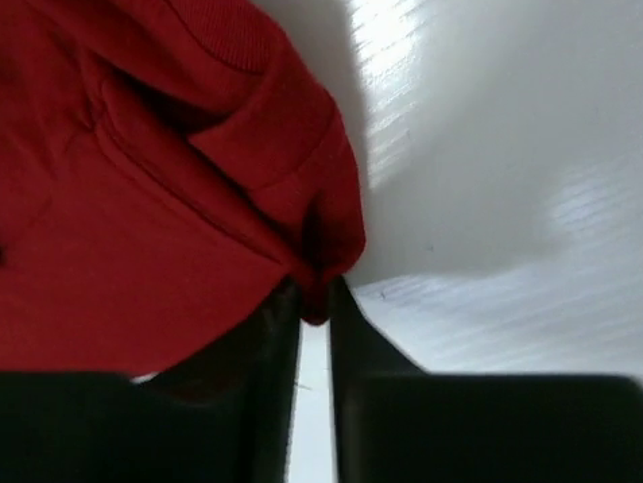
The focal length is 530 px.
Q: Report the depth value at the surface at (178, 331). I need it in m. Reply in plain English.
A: 0.182m or so.
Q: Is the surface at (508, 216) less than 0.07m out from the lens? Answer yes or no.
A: No
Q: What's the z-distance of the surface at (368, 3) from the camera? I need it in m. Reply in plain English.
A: Its depth is about 0.110m.
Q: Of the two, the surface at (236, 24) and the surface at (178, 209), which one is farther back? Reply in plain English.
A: The surface at (178, 209) is further.
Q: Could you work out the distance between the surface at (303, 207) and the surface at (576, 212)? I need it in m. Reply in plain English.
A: 0.065m or so.
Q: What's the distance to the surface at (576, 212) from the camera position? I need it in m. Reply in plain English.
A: The surface at (576, 212) sits about 0.119m away.
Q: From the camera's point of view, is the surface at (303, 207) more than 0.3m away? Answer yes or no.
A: No
